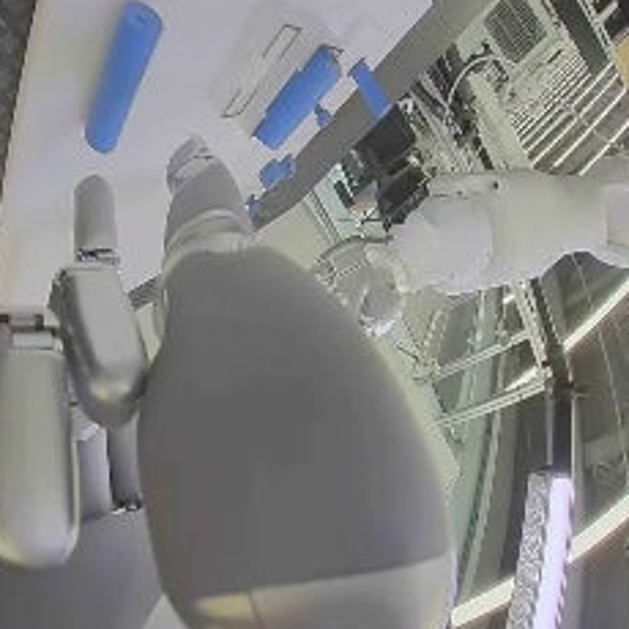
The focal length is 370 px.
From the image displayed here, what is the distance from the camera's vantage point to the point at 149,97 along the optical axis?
14.2 cm

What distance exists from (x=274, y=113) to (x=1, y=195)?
0.16 m

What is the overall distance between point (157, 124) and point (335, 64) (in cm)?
10.9

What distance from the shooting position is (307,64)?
195 mm

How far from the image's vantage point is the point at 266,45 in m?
0.16

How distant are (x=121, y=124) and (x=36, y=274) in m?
0.13

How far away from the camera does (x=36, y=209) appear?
0.14 meters

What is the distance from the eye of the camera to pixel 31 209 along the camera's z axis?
0.13 metres

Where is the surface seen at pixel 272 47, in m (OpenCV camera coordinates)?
(-0.015, -0.106, 0.166)

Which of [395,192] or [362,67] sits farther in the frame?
[395,192]

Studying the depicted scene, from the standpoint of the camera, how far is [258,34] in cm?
16.0

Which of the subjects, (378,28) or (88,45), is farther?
(378,28)

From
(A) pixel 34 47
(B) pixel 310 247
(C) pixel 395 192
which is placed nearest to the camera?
(A) pixel 34 47

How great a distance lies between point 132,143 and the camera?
6.32 inches

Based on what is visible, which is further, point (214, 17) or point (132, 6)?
point (214, 17)

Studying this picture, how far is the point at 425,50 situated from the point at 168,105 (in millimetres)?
493

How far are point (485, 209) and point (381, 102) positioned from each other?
0.22 m

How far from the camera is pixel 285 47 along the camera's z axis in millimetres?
174

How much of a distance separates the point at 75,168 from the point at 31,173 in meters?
0.02

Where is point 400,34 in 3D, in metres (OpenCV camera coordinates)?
(0.105, -0.223, 0.347)

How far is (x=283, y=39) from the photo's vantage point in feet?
0.55

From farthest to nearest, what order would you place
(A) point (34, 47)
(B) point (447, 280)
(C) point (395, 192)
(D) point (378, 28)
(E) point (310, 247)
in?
(C) point (395, 192) → (E) point (310, 247) → (B) point (447, 280) → (D) point (378, 28) → (A) point (34, 47)

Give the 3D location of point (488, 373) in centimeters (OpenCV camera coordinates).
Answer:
(116.4, 30.7, 240.9)
